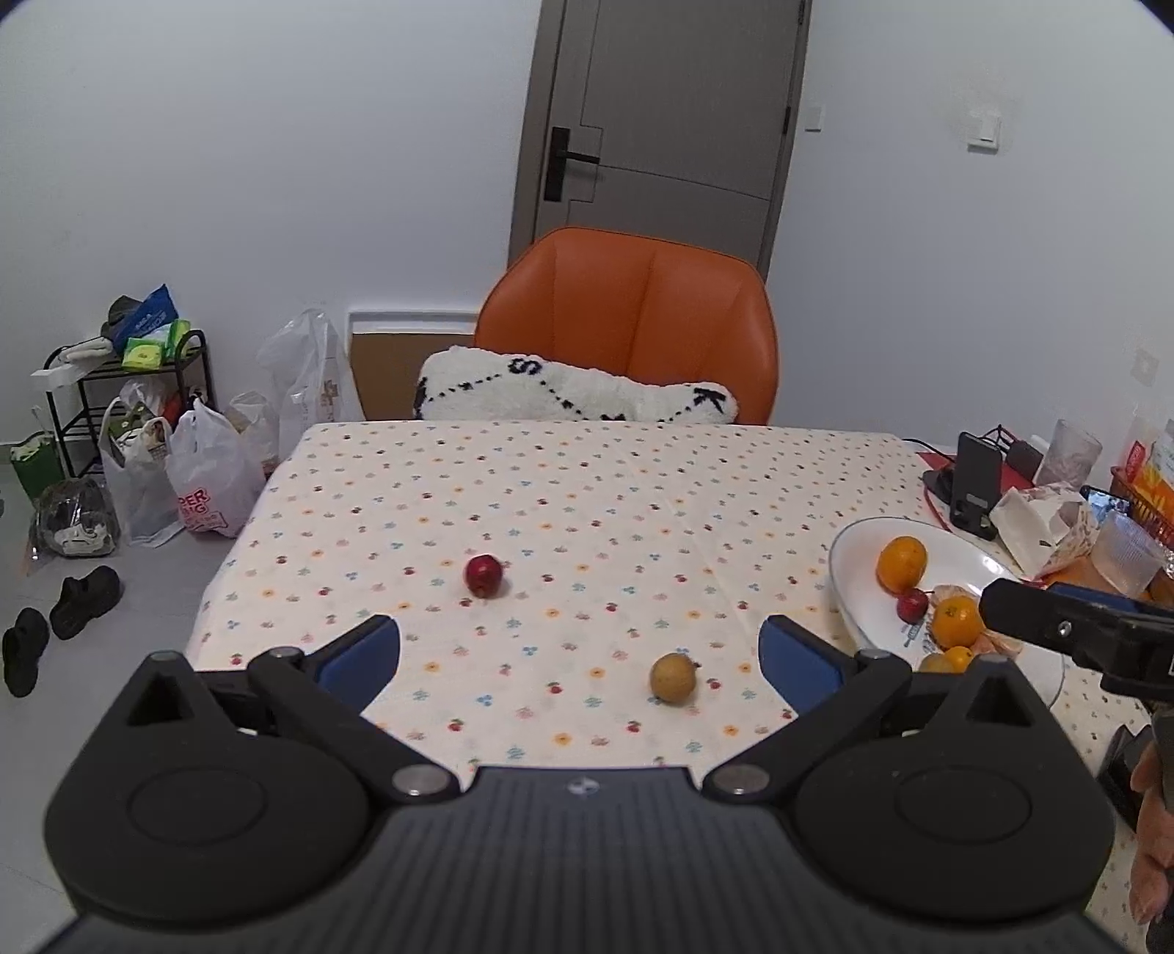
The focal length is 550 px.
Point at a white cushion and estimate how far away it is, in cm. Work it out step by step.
Position in the image: (573, 390)
Endpoints: (418, 382), (725, 388)
Size in pixels = sqrt((725 - 418)^2 + (388 - 382)^2) = 307 px
Real size: about 45.9 cm
Depth = focal length * real size / size in pixels = 550 * 45.9 / 307 = 82.2 cm
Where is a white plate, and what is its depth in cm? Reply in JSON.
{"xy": [855, 566], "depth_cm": 36.1}
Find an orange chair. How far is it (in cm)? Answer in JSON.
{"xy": [632, 323], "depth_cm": 86.5}
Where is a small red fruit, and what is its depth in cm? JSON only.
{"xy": [912, 604], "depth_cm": 32.9}
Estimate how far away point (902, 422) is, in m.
1.194
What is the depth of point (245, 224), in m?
1.298
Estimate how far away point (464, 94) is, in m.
1.259
